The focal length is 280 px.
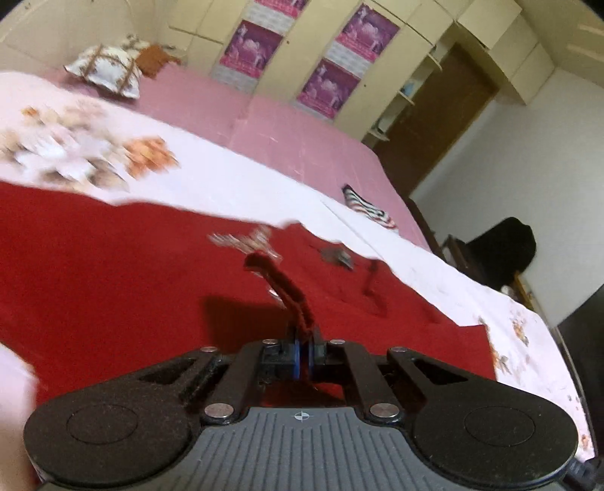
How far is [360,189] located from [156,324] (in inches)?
45.68

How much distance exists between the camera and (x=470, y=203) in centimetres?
258.9

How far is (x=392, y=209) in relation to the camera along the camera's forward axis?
50.38 inches

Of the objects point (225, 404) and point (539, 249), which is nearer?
point (225, 404)

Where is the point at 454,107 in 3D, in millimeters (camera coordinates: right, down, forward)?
(1730, -1752, 2514)

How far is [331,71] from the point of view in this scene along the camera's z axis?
1975 mm

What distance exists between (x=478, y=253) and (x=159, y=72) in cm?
278.8

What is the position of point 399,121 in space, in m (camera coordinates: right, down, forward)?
(1.064, -1.531, 2.691)

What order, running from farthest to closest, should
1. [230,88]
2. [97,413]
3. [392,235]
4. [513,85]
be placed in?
[513,85] → [230,88] → [392,235] → [97,413]

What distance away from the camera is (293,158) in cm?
104.8

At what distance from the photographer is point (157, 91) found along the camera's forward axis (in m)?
1.05

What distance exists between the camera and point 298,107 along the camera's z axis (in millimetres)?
2211

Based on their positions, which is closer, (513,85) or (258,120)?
(258,120)

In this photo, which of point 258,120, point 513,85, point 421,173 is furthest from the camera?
point 421,173

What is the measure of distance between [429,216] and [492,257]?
4.042 feet

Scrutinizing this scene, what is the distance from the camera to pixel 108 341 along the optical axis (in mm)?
131

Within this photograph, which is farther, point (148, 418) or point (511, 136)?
point (511, 136)

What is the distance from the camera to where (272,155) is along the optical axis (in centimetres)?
97.9

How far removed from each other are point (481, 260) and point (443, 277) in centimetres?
210.6

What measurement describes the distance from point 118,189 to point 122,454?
0.810ft

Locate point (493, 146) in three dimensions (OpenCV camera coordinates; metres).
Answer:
(2.095, -1.260, 2.383)

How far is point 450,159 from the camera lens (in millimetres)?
2958

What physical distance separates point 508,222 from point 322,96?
1988 millimetres
